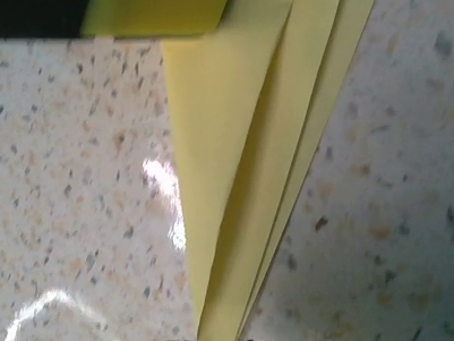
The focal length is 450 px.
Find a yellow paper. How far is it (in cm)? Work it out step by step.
Position in the image: (282, 108)
Opposite edges: (247, 138), (295, 153)
Size in pixels = sqrt((295 - 247)^2 + (153 - 138)^2) = 50 px
Real size ≈ 1.1 cm
Distance = focal length * real size / size in pixels = 450 * 1.1 / 50 = 9.9 cm
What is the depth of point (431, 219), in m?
0.088
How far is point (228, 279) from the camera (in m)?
0.111
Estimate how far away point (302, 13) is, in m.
0.092
